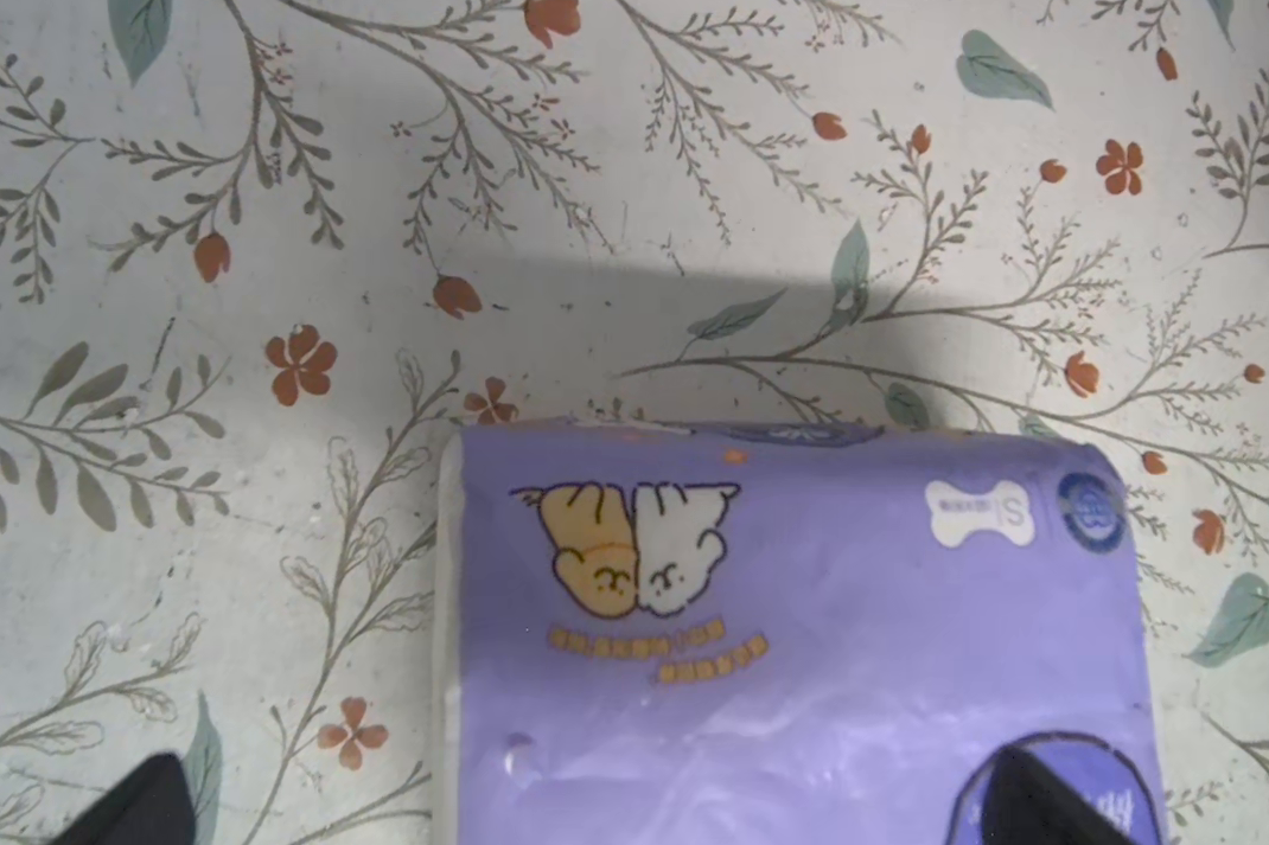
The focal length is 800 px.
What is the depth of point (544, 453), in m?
0.142
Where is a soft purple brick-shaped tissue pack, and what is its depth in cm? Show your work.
Pixel: (753, 626)
Edges: (441, 738), (1152, 738)
Size in pixels = 1152 − 441 = 711 px
Real size ≈ 13.0 cm
Depth = focal length × real size ÷ size in pixels = 800 × 13.0 ÷ 711 = 14.6 cm
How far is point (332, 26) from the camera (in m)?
0.198
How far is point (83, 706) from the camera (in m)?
0.172
